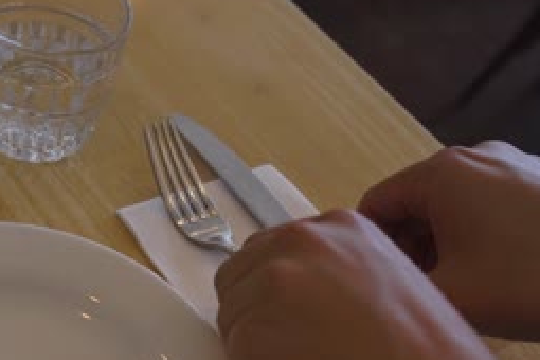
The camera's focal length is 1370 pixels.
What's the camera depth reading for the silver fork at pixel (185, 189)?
Looks like 0.697m.
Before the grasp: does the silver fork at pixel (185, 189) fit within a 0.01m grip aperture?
No.
